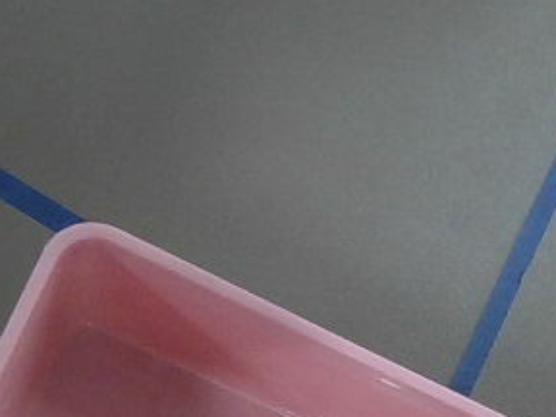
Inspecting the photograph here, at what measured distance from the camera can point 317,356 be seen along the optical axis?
10.08 inches

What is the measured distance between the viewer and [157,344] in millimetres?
320

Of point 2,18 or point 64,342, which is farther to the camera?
point 2,18

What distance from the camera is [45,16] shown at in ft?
1.172

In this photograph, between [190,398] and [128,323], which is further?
[190,398]

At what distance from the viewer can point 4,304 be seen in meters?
0.324

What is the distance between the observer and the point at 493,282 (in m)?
0.375

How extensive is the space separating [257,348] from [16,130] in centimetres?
13.8

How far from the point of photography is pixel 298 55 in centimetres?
37.9

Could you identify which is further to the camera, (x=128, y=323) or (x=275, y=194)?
(x=275, y=194)

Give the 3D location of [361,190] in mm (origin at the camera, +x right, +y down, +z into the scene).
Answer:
(34, -7, 371)

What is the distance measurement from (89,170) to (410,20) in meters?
0.153

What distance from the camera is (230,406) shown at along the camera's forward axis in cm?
33.0

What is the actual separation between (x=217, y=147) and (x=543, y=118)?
145 mm

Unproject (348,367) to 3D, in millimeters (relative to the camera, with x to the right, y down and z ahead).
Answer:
(20, 46, 254)

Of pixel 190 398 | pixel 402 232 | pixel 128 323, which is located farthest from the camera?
pixel 402 232

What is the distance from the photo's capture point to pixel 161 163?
353 millimetres

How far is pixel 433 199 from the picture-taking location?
1.240 feet

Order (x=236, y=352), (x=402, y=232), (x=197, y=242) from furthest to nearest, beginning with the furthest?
(x=402, y=232), (x=197, y=242), (x=236, y=352)

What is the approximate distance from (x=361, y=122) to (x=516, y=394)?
12.9 cm

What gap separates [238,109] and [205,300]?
0.135 meters

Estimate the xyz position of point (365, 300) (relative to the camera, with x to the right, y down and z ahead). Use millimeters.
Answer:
(35, 37, 359)
